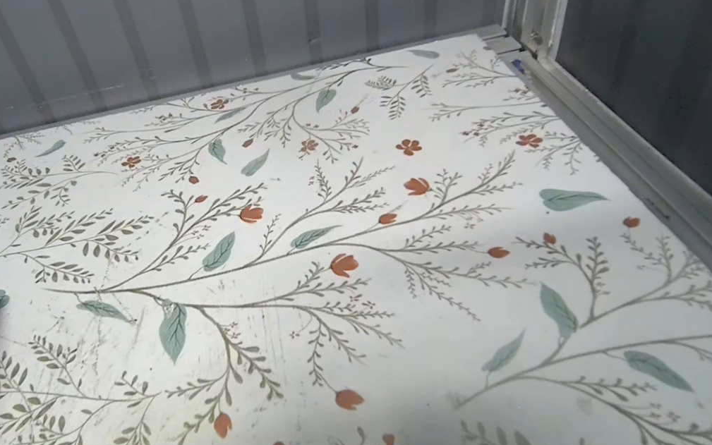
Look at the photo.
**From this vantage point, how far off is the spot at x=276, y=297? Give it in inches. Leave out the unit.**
10.0

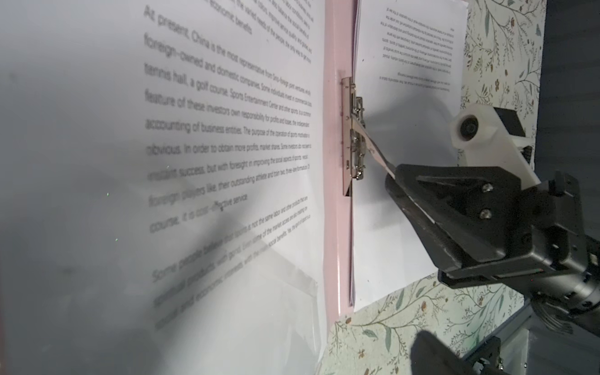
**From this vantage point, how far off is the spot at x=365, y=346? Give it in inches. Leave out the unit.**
13.0

